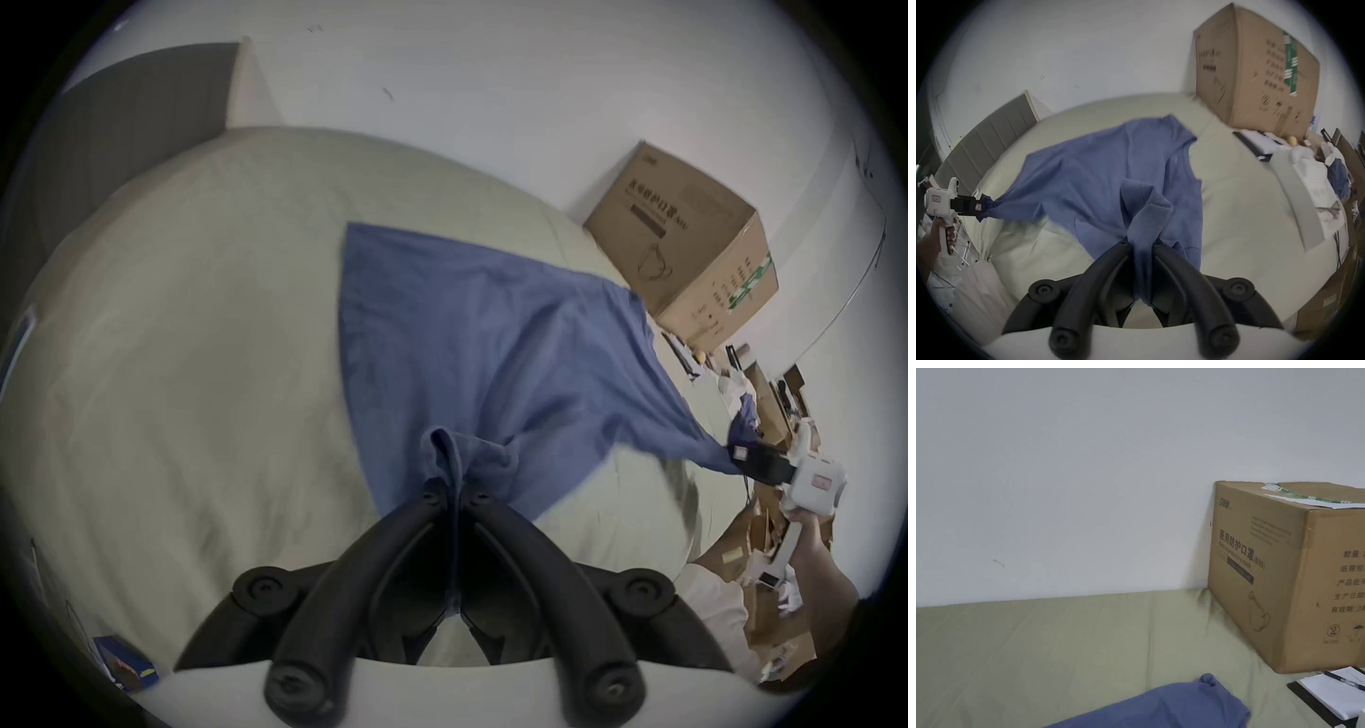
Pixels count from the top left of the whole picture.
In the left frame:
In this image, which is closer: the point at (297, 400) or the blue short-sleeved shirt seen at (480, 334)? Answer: The point at (297, 400) is closest.
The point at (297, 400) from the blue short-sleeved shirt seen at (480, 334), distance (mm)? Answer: The distance is about 175 millimetres.
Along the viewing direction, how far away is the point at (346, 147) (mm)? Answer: Estimated at 512 millimetres.
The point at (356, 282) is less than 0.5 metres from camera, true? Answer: yes
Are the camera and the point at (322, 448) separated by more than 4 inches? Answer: yes
